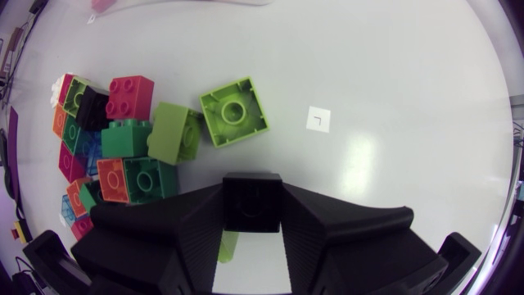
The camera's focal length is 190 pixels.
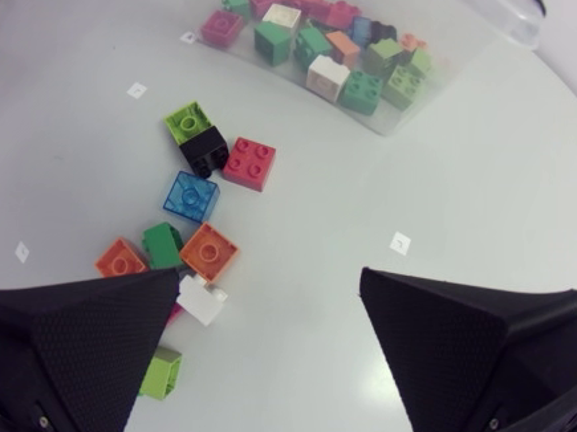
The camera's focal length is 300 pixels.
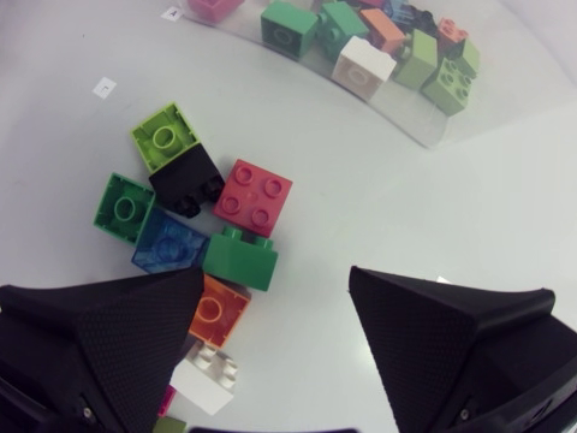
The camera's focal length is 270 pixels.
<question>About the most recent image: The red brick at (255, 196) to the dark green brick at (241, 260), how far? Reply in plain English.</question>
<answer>I get 3.3 cm.</answer>
